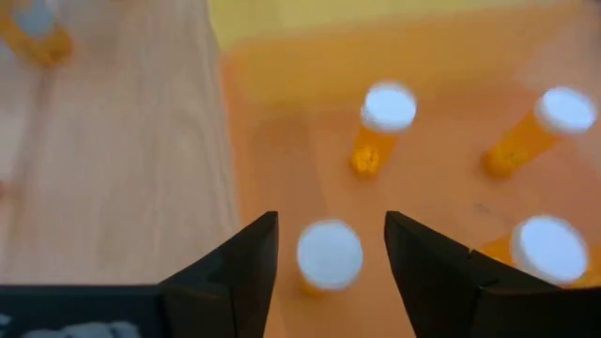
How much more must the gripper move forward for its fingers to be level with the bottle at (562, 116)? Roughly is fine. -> 6 centimetres
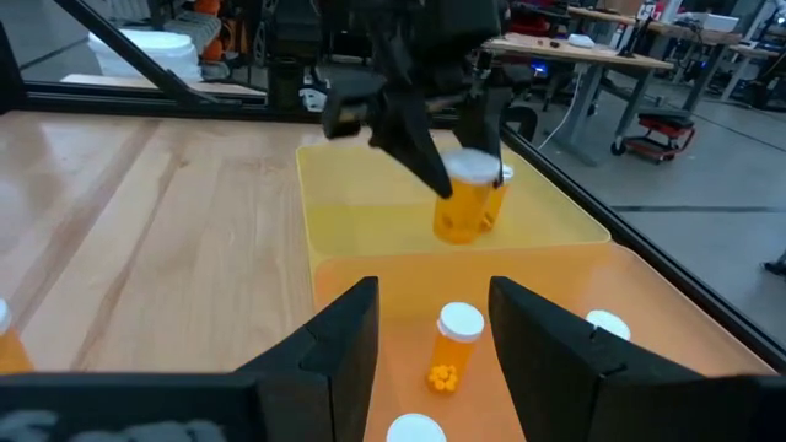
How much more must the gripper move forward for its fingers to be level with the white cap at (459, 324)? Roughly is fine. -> 10 centimetres
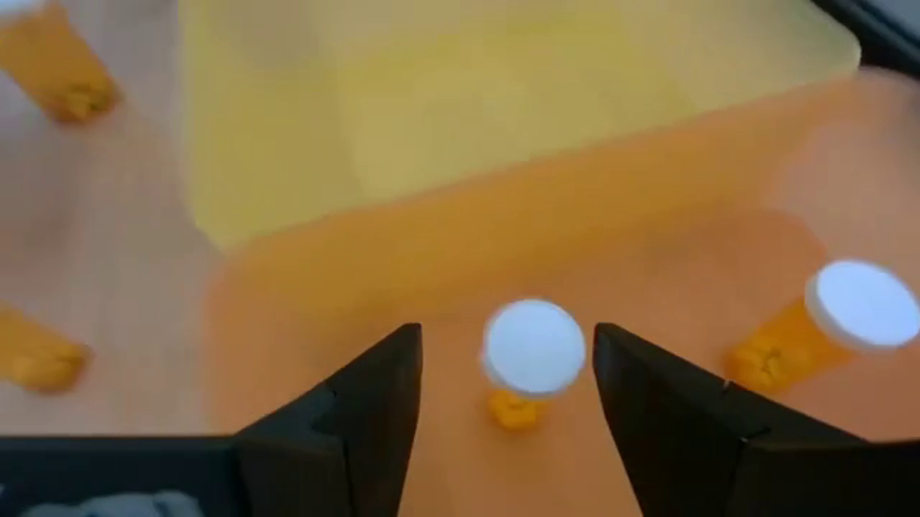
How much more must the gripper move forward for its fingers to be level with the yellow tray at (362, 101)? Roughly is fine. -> 19 centimetres
